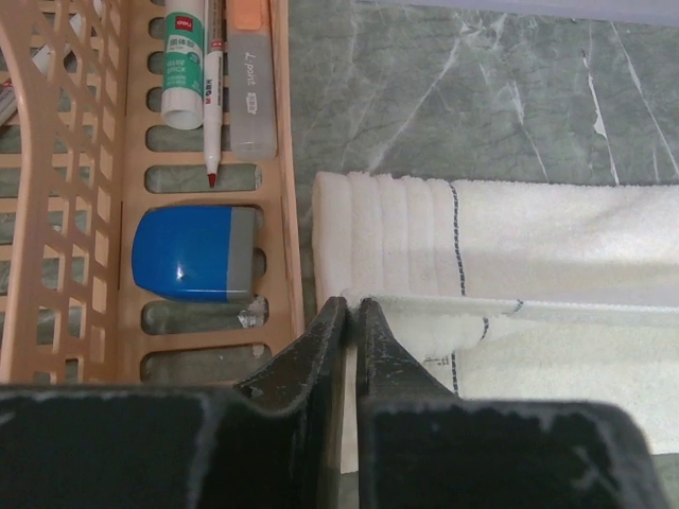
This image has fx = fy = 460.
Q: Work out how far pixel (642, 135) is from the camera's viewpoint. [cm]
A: Roughly 29.3 centimetres from the viewpoint.
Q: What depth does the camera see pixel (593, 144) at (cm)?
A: Roughly 28.6 centimetres.
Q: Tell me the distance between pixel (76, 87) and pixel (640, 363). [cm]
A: About 30.4 centimetres.
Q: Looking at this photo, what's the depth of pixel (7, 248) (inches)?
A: 8.8 inches or so.
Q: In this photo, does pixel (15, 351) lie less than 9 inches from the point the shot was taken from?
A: Yes
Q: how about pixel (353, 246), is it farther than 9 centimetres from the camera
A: Yes
